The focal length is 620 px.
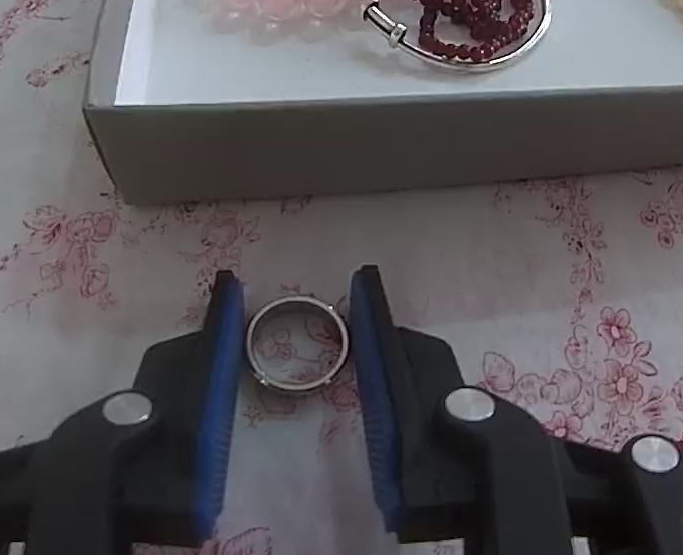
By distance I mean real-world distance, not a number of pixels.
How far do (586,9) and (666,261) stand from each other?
3.67 inches

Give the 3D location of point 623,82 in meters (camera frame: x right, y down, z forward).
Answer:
(0.085, -0.054, 0.163)

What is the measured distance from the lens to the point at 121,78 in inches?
4.91

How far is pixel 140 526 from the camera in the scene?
6.9 cm

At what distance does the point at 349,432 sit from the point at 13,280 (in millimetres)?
83

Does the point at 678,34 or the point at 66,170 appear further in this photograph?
the point at 678,34

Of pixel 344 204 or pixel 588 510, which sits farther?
pixel 344 204

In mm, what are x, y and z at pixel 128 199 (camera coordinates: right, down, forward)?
(-50, -17, 137)

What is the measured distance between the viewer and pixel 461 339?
0.424 ft

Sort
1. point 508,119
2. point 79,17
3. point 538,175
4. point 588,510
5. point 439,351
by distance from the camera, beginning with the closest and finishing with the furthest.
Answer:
point 588,510 → point 439,351 → point 508,119 → point 538,175 → point 79,17

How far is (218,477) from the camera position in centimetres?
7.8

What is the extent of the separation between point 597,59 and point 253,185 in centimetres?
11.2

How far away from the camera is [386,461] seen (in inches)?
3.10

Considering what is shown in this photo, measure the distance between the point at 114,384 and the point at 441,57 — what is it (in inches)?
4.60

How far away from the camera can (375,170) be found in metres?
0.133

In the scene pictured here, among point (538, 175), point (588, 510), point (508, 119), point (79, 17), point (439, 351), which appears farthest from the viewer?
point (79, 17)

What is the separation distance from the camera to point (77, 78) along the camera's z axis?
0.160 m

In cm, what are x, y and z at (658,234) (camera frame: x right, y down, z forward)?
(8.0, -0.7, 14.2)

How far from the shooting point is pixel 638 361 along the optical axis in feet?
0.416

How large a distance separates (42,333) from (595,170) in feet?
0.447

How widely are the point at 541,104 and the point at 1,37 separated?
165 mm

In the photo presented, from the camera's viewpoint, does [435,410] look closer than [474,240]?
Yes

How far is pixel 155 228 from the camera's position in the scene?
0.454 ft
